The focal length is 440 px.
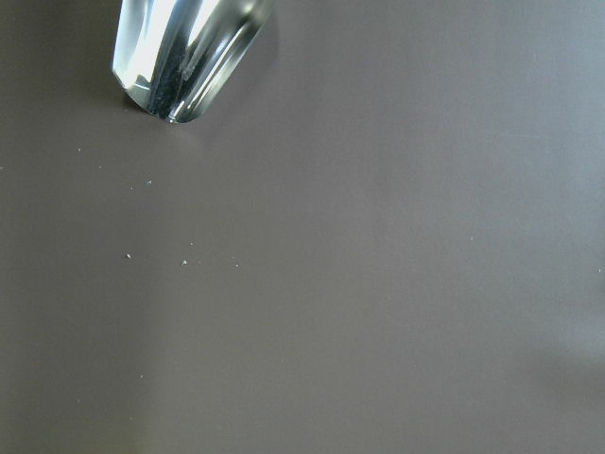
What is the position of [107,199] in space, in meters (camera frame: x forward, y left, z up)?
(0.317, 0.142, 0.019)

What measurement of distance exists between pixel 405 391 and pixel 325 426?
0.068m

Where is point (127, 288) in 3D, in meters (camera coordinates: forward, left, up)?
(0.318, 0.129, -0.045)

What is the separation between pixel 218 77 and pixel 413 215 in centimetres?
17.9

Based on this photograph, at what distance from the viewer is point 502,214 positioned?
0.352 meters

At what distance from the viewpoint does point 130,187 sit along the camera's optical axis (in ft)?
1.046

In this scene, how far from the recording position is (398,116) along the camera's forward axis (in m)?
0.342

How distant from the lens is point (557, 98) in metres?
0.358

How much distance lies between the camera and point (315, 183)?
33.4 centimetres

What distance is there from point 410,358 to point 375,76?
0.223 metres

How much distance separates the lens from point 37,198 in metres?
0.311

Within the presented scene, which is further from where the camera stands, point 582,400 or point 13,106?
point 582,400

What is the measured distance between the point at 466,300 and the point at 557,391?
4.33 inches

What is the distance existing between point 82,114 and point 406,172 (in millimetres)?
245

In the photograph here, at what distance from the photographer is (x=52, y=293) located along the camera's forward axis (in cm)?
31.2

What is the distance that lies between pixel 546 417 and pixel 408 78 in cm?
29.7

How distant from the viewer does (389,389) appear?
341 millimetres

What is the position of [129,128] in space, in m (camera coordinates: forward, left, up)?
(0.319, 0.127, 0.071)

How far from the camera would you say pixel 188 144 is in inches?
12.73

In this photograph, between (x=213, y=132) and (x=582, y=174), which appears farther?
(x=582, y=174)
